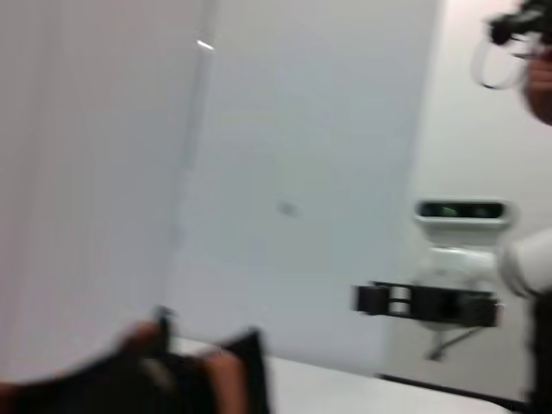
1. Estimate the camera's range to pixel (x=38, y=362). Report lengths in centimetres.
62.8 cm.
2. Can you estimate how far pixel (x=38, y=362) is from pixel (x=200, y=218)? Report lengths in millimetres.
404 mm.
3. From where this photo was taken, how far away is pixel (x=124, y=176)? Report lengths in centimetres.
72.4 cm.
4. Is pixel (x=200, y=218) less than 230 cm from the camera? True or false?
True.
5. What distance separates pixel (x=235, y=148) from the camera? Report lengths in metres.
0.955 m.
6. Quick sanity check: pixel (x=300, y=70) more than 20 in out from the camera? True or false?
True.
